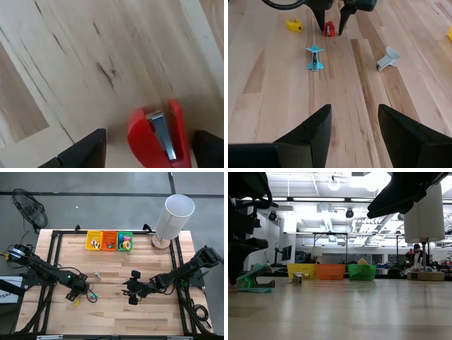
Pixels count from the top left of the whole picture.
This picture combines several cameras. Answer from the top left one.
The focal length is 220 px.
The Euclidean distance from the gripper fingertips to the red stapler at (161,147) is 14 mm.
